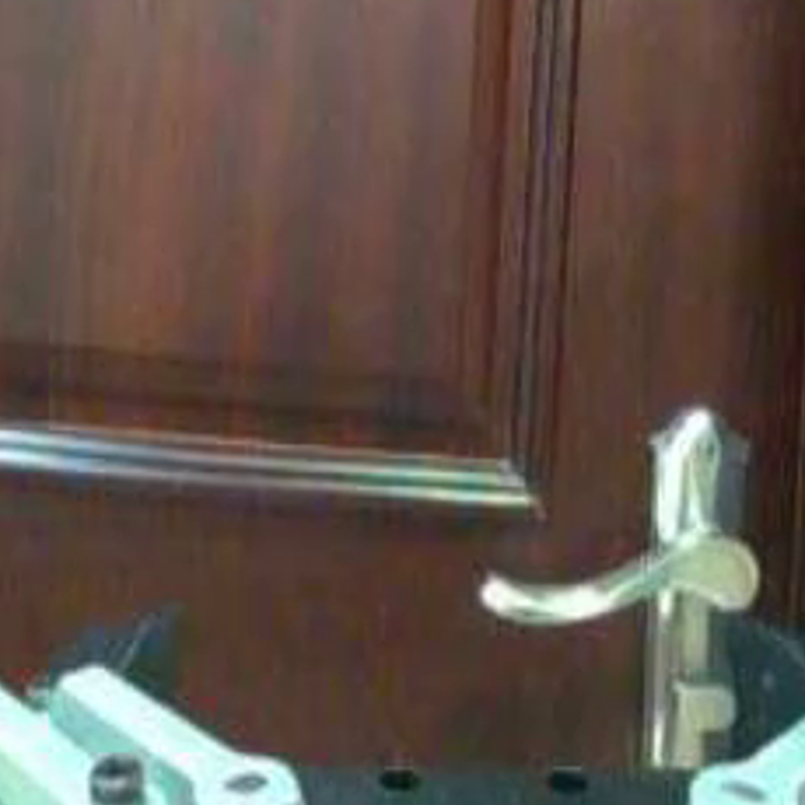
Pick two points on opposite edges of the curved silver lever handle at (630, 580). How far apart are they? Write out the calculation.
True span ≈ 12.4 cm
Edge pixels: (480, 595), (759, 568)
Apparent span = √((759 - 480)² + (595 - 568)²) = 280 px
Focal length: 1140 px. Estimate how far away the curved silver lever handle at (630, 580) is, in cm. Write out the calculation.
Depth = focal length × true span / apparent span = 1140 × 12.4 / 280 = 50.5 cm
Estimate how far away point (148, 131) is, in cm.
51.2
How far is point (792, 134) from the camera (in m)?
0.51
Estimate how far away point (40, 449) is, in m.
0.49
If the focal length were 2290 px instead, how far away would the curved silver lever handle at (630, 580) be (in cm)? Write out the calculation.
Depth = focal length × true span / apparent span = 2290 × 12.4 / 280 = 101.4 cm
